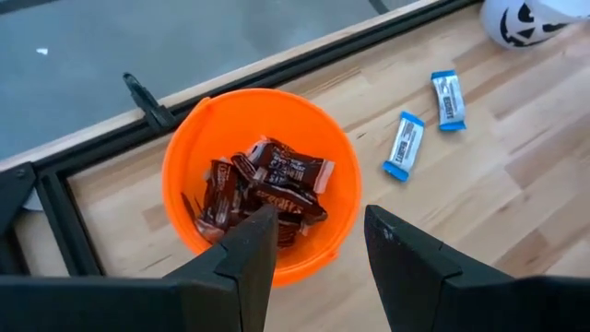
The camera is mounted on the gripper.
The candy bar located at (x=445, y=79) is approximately 1.2 in in width.
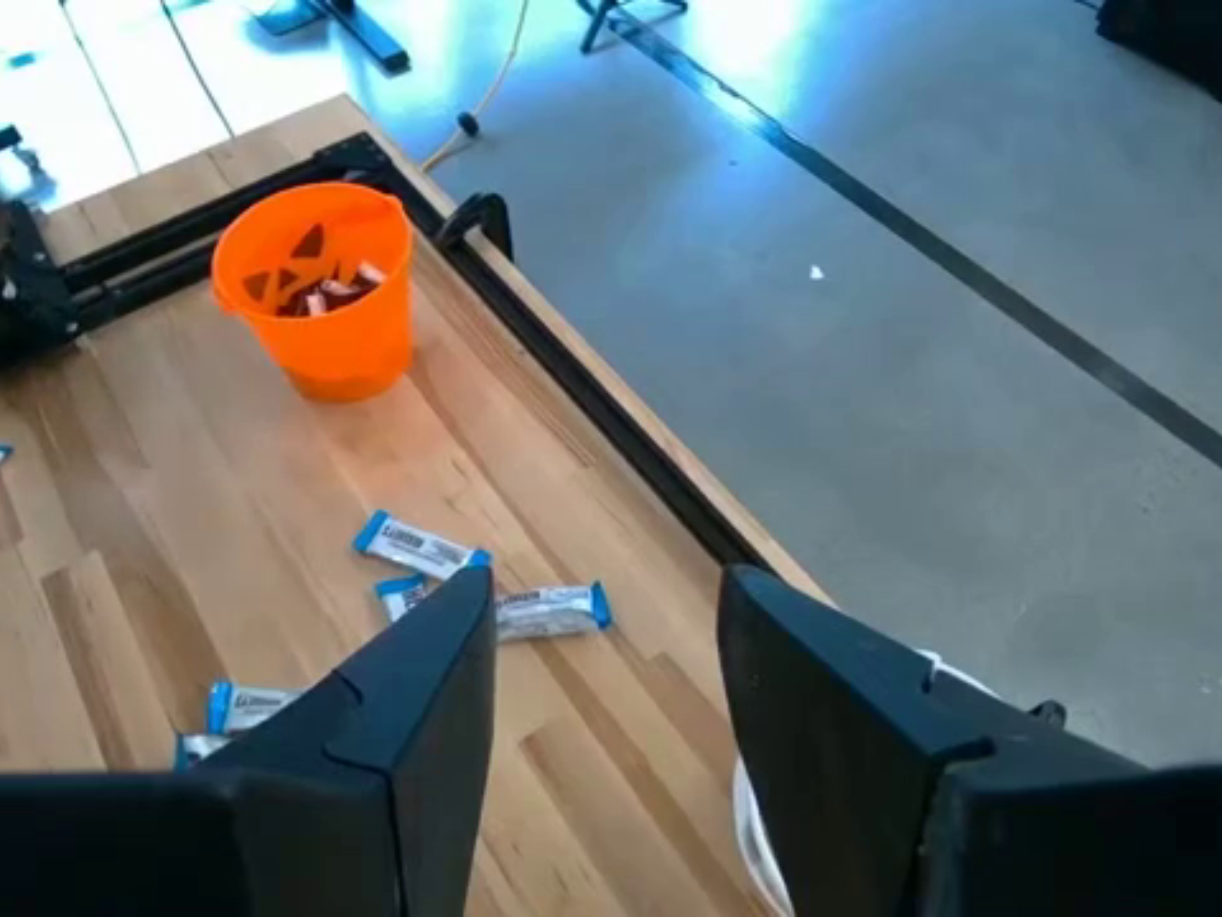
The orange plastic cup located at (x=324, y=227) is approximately 5.5 in in width.
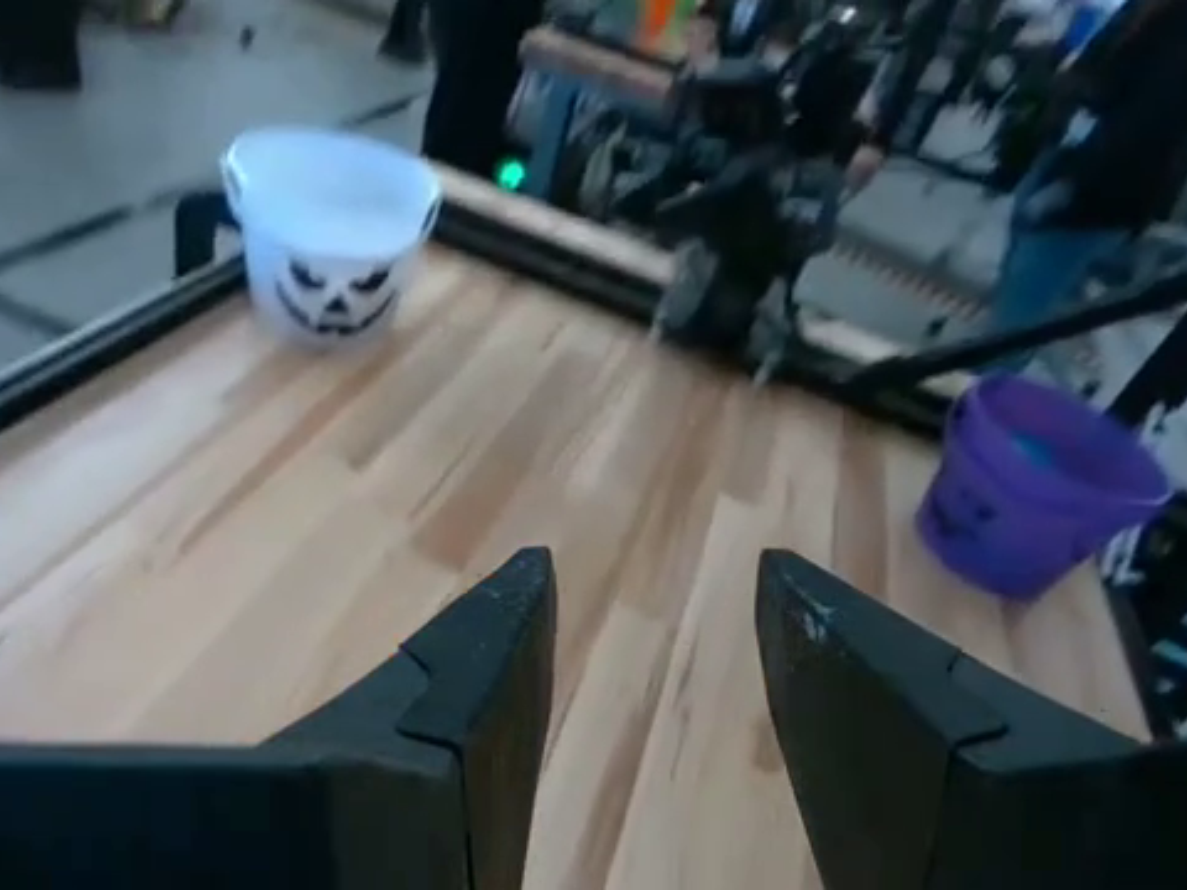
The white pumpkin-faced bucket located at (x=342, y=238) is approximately 5.1 in in width.
